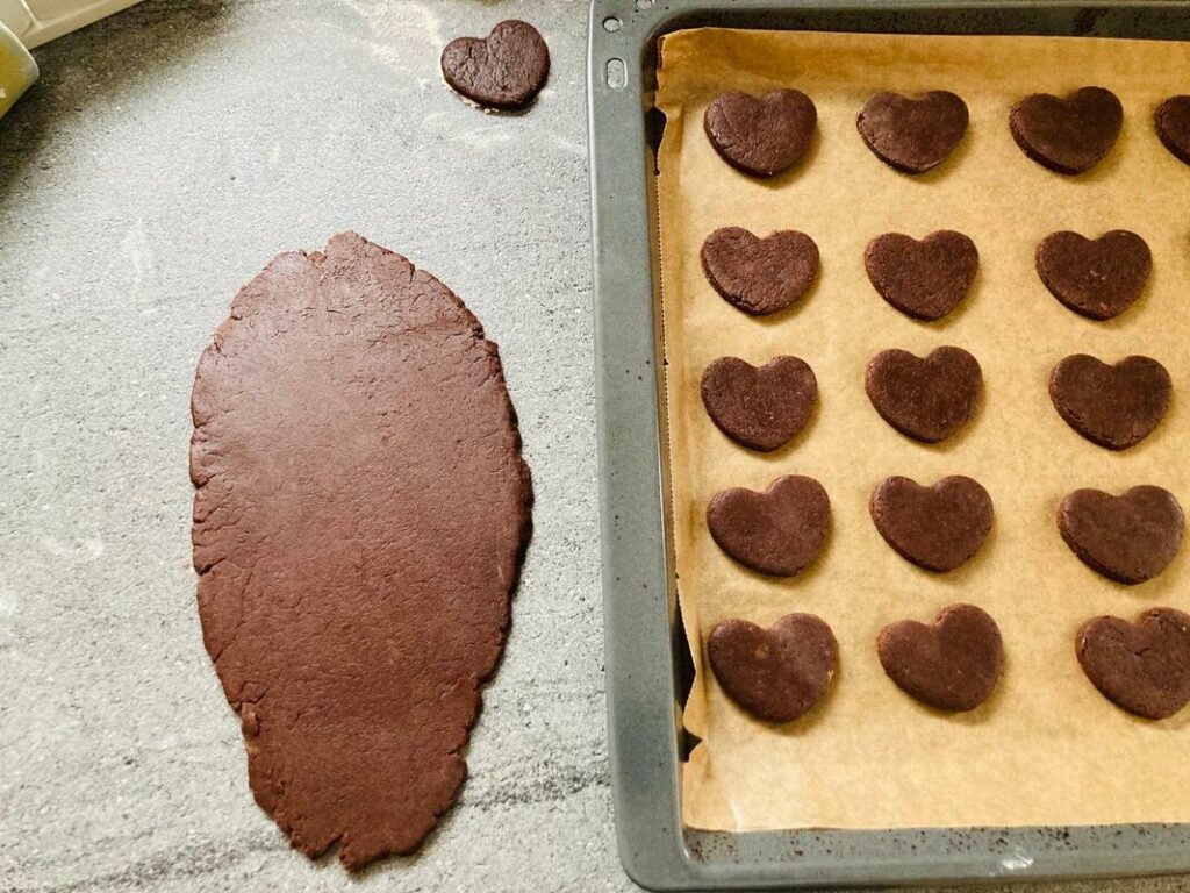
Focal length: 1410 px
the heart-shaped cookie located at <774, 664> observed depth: 56.2 centimetres
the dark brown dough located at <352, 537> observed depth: 63.5 centimetres
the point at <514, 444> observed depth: 64.9 centimetres
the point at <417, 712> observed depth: 60.7 centimetres
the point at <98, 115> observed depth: 71.4 centimetres
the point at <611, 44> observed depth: 62.4 centimetres
